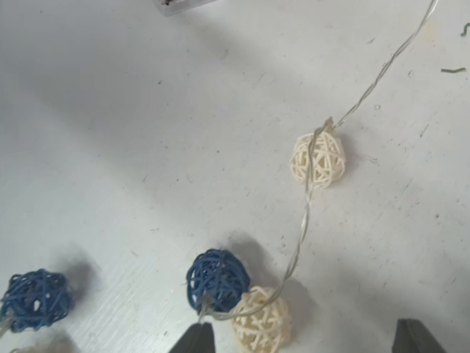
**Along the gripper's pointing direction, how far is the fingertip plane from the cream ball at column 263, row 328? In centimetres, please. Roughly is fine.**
4 centimetres

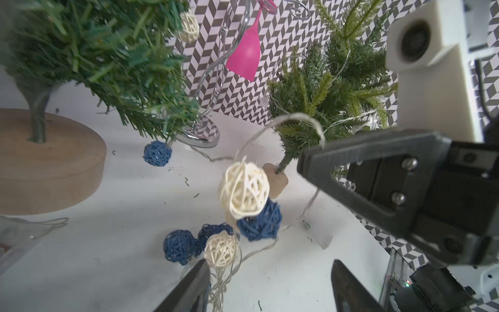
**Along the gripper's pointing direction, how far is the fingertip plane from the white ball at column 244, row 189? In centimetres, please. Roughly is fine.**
2 centimetres

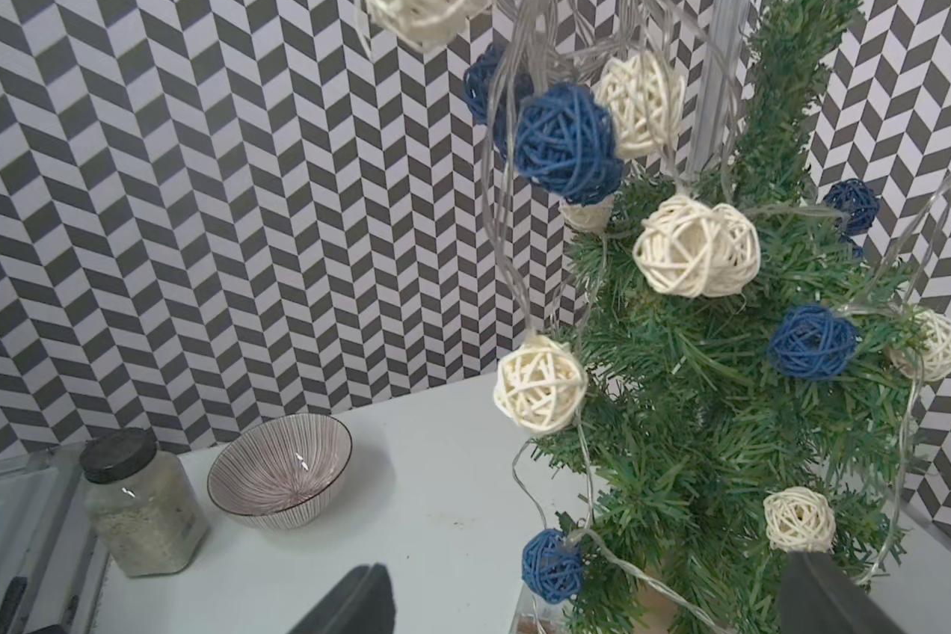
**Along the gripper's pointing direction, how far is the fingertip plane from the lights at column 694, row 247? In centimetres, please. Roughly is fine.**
11 centimetres

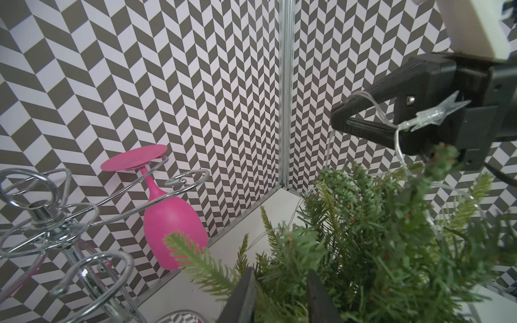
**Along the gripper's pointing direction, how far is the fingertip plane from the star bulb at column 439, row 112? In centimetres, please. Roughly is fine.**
7 centimetres

